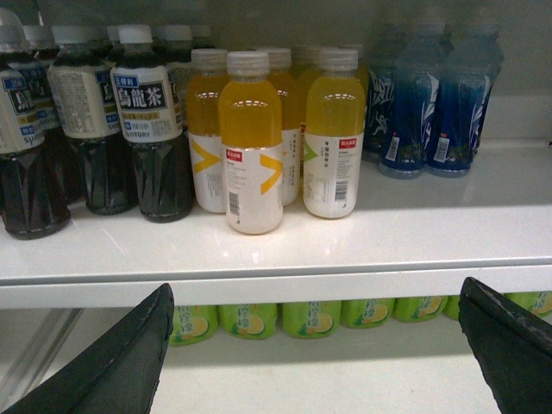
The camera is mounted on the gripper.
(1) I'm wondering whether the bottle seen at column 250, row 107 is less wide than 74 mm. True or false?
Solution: True
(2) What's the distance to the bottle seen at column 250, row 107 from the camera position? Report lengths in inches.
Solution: 12.8 in
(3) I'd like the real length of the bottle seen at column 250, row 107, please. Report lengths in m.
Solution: 0.183 m
